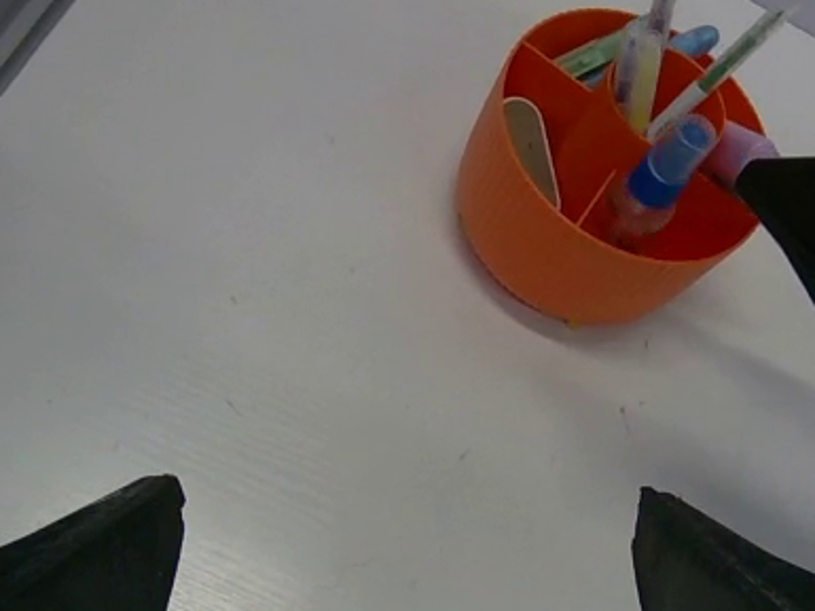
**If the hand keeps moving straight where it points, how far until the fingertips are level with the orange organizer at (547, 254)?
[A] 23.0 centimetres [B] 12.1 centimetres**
A

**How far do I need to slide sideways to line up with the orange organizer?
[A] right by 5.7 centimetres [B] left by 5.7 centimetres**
A

